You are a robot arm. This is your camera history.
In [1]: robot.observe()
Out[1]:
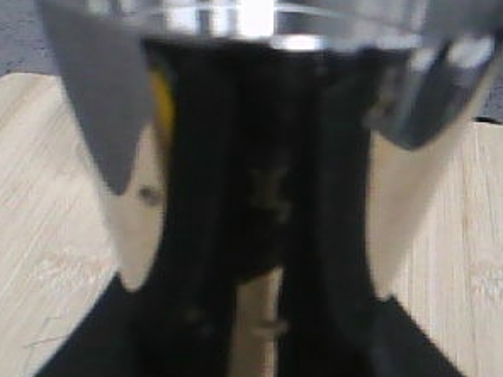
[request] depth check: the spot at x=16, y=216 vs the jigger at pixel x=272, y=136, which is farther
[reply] The spot at x=16, y=216, I'd say.
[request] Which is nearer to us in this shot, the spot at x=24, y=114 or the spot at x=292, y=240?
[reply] The spot at x=292, y=240 is nearer the lens.
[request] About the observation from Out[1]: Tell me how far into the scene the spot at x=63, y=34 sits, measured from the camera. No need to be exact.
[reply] Approximately 7 centimeters.
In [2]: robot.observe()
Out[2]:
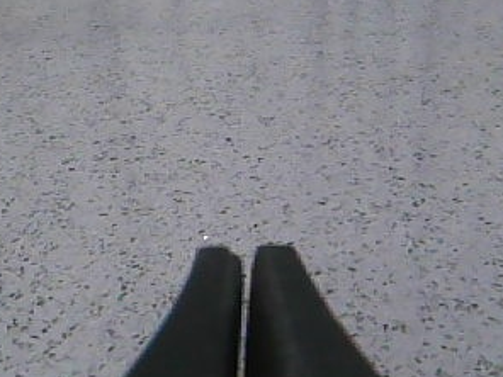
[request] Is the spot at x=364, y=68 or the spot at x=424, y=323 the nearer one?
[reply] I'd say the spot at x=424, y=323.
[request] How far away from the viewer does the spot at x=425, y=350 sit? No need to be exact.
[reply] The camera is 24 centimeters from the spot at x=425, y=350.
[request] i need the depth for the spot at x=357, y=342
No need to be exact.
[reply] I'd estimate 25 centimeters.
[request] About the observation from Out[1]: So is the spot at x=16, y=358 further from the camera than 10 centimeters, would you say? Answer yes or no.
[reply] Yes.
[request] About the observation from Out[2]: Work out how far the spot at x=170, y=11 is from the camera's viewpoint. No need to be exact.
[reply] Maybe 51 centimeters.
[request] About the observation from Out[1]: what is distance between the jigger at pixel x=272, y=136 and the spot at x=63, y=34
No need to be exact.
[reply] Straight line: 2 centimeters.
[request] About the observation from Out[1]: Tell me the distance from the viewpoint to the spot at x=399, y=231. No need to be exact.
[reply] The camera is 8 centimeters from the spot at x=399, y=231.
